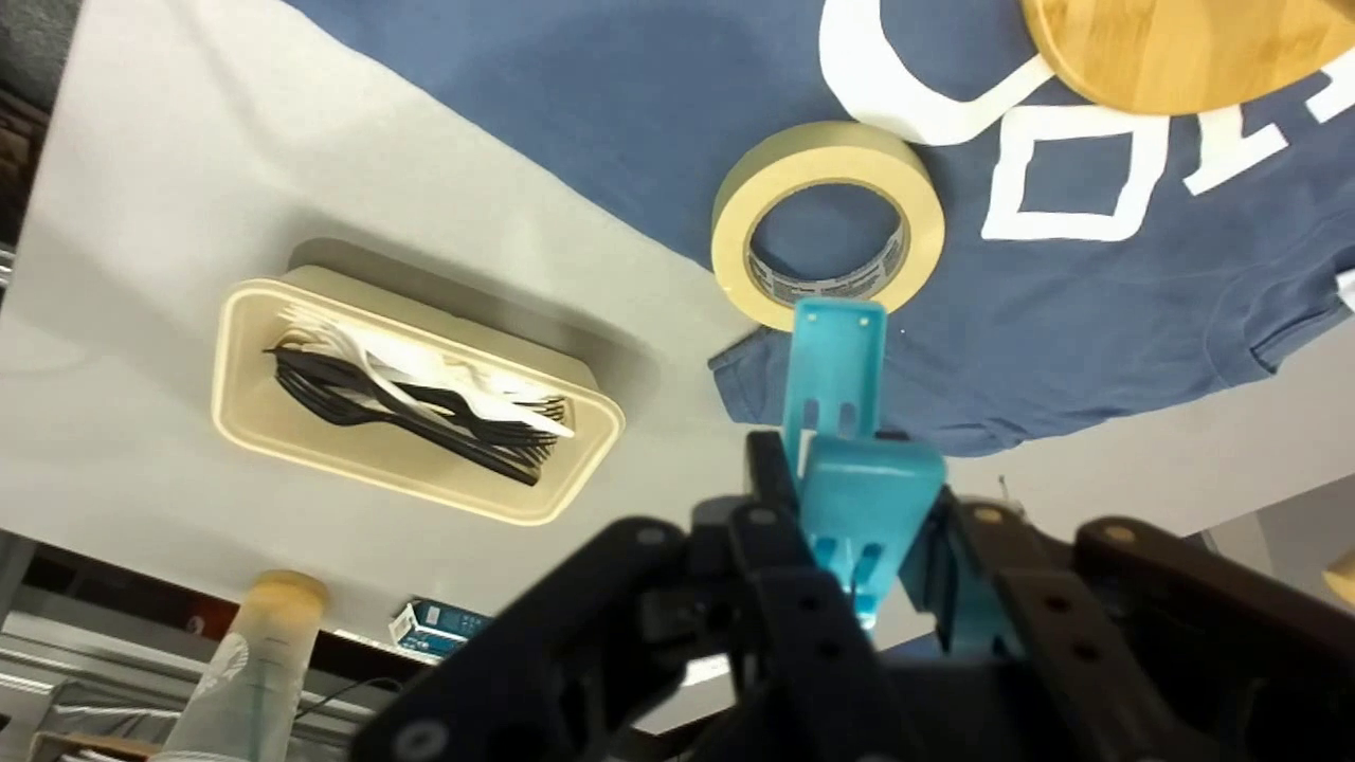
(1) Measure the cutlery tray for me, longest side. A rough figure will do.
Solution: 23 cm.
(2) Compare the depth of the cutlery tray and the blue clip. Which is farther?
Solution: The cutlery tray.
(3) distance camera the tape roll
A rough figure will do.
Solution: 38 cm.
